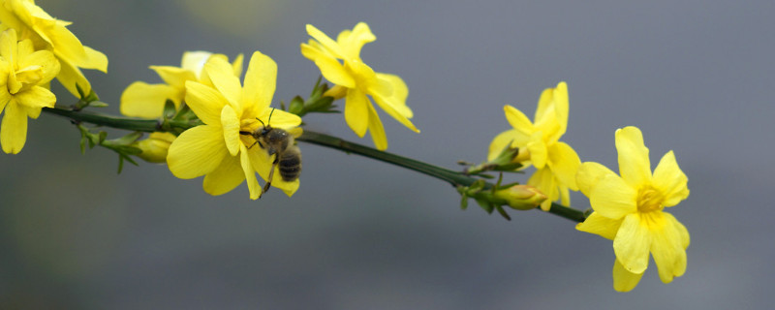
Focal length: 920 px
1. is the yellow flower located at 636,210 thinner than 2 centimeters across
no
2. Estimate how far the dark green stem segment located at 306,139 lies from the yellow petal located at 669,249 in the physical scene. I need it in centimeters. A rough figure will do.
roughly 8 centimeters
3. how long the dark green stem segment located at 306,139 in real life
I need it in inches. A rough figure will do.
It comes to about 4 inches.
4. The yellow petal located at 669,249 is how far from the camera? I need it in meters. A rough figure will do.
The camera is 0.19 meters from the yellow petal located at 669,249.
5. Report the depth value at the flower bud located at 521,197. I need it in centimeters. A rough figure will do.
Depth: 19 centimeters.
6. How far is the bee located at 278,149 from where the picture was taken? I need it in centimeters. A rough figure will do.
Depth: 18 centimeters.
